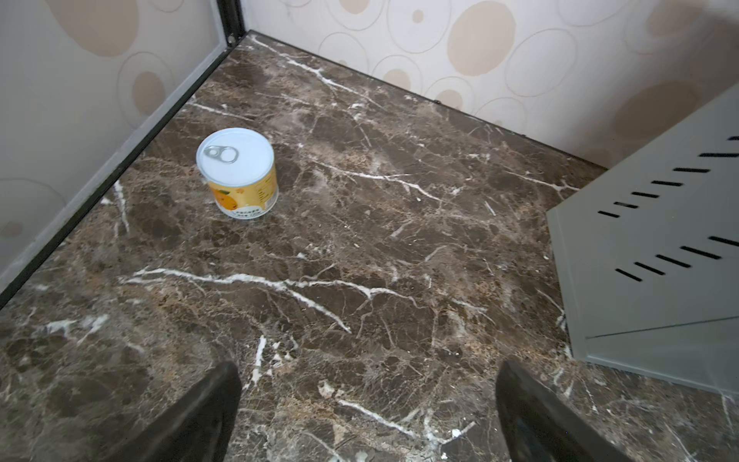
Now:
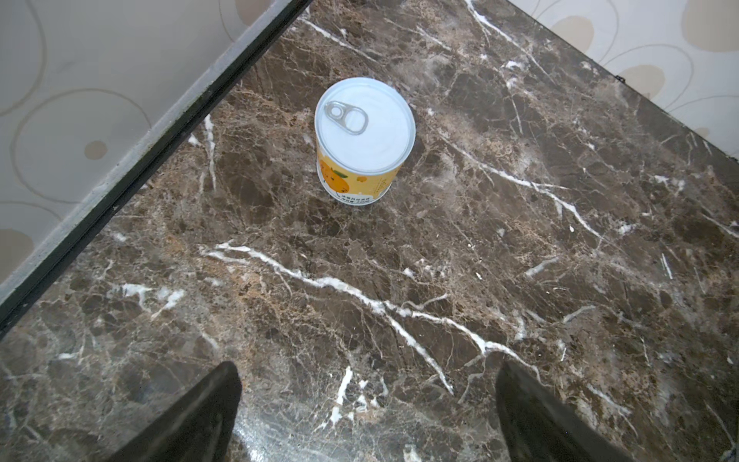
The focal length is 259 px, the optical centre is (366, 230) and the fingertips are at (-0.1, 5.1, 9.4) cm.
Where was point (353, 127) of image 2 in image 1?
[227, 159]
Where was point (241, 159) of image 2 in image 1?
[149, 206]
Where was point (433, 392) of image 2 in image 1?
[335, 335]
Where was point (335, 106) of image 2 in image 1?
[212, 149]
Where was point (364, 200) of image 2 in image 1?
[254, 211]
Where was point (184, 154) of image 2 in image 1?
[98, 213]
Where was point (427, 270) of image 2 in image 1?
[316, 250]
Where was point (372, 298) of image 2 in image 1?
[274, 280]
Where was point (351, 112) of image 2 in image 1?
[224, 150]
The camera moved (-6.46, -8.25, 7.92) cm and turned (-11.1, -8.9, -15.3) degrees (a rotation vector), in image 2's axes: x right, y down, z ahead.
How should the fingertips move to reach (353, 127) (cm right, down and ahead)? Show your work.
In image 1: (227, 159)
Lens distortion: small
With the camera's turn undone = (227, 159) rotated by (11.1, 8.9, 15.3) degrees = (296, 78)
Parallax in x = 296 − 353 = -57 px
Pixels from centre = 296 − 366 = -70 px
Depth = (focal length × move right − pixels from centre × move ahead) ÷ parallax = (259 × (-6.46) − (-70) × 7.92) ÷ (-57) = (-1673.14 − (-554.4)) ÷ (-57) = -1118.74 ÷ (-57) = 19.6 cm
Right of the camera ≈ -1.0 cm
Down from the camera ≈ -7.3 cm
From the fingertips = (right, down, depth) − fingertips = (-1.0, -7.3, 19.6) − (-0.1, 5.1, 9.4) = (-0.9, -12.4, 10.2) cm
Between the fingers? no
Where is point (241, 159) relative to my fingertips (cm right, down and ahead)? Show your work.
In image 1: (149, 206)
Lens distortion: small
With the camera's turn undone = (149, 206) rotated by (11.1, 8.9, 15.3) degrees = (219, 110)
Parallax in y = 110 − 159 = -49 px
Pixels from centre = 110 − 230 = -120 px
Depth = (focal length × move down − pixels from centre × move ahead) ÷ parallax = (259 × (-8.25) − (-120) × 7.92) ÷ (-49) = (-2136.75 − (-950.4)) ÷ (-49) = -1186.35 ÷ (-49) = 24.2 cm
Right of the camera ≈ -11.8 cm
Down from the camera ≈ -6.3 cm
From the fingertips = (right, down, depth) − fingertips = (-11.8, -6.3, 24.2) − (-0.1, 5.1, 9.4) = (-11.7, -11.4, 14.8) cm
Between the fingers? no
